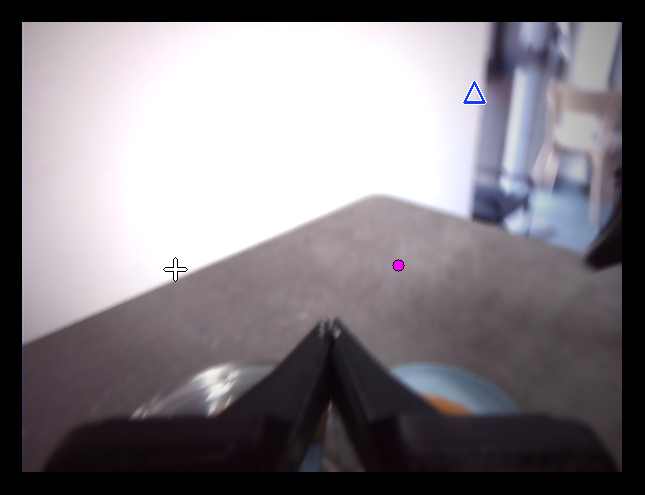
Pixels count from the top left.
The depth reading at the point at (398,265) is 87.6 centimeters.
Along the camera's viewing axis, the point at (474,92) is 141.1 centimeters out.
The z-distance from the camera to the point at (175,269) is 85.4 centimeters.
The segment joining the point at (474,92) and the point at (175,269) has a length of 111.2 centimeters.
